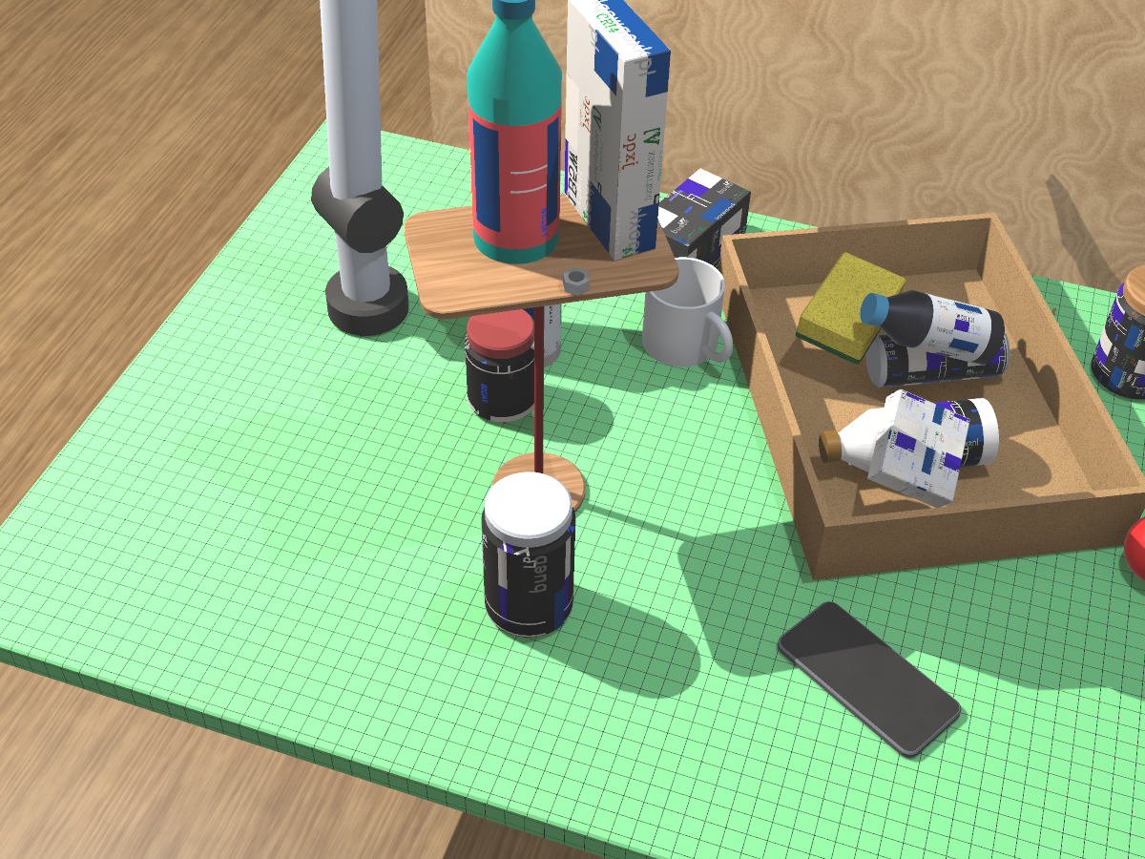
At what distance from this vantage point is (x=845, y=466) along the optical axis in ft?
4.598

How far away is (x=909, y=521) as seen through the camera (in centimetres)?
126.8

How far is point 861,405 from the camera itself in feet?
4.787

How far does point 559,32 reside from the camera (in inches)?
78.35

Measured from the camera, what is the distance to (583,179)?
1.158 m

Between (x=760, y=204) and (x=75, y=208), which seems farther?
(x=75, y=208)

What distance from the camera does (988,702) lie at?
1.223 meters

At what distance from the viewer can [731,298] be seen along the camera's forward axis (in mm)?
1515

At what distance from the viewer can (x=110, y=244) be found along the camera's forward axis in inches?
105.73

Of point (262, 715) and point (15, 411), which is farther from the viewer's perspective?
point (15, 411)

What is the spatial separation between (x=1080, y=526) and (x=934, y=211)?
782mm

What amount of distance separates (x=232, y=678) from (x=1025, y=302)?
86.6 cm

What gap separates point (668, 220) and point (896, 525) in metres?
0.446

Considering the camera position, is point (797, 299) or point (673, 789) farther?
point (797, 299)

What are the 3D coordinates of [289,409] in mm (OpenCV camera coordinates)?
(-281, -19, 1444)

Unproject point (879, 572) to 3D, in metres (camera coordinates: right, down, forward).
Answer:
(0.277, 0.129, 1.316)

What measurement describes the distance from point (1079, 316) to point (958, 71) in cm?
43.3
